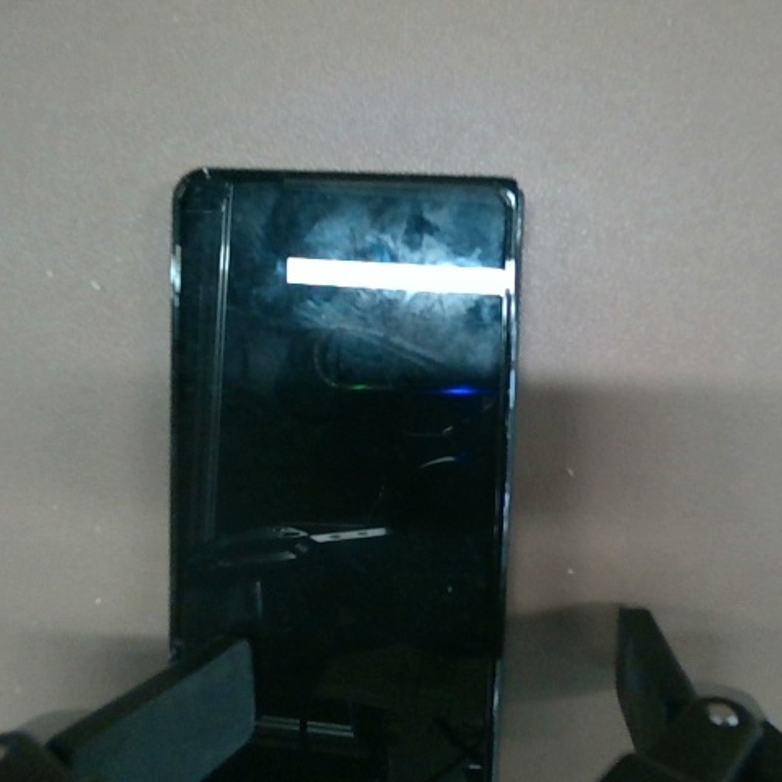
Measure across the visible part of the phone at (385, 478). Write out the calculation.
True size ≈ 7.1 cm
Edges: (173, 472), (510, 483)
Size in pixels = √((510 - 173)² + (483 - 472)²) = 337 px
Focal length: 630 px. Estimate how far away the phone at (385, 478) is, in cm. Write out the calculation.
Distance from the camera = focal length · true size / size in pixels = 630 · 7.1 / 337 = 13.3 cm
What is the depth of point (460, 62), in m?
0.132
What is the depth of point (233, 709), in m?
0.136
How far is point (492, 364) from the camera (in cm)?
12.9
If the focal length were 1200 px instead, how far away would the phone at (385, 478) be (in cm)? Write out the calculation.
Distance from the camera = focal length · true size / size in pixels = 1200 · 7.1 / 337 = 25.3 cm
